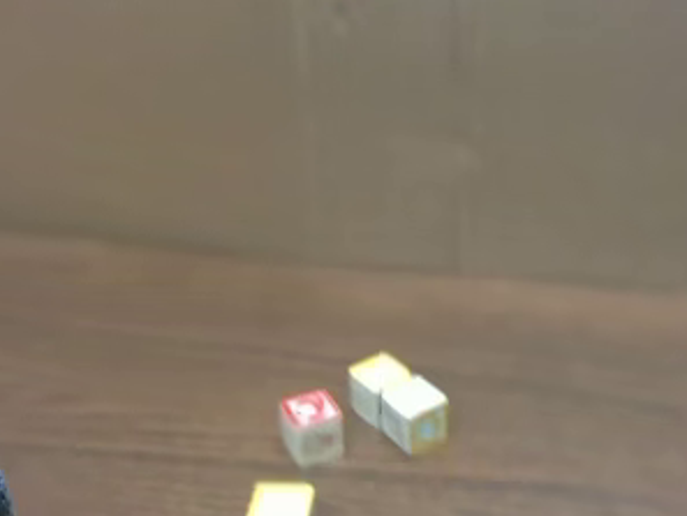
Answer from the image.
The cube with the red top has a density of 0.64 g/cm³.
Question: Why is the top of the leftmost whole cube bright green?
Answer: It isn't green; its top is red and white.

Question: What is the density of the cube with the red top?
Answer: The cube with the red top has a density of 0.64 g/cm³.

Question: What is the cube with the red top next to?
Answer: It is next to a pair of pale cubes that are touching each other.

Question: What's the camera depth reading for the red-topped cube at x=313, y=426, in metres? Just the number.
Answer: 0.45

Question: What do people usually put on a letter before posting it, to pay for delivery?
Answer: A postage stamp.

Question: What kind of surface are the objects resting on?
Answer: They are resting on a brown surface that looks like wood.

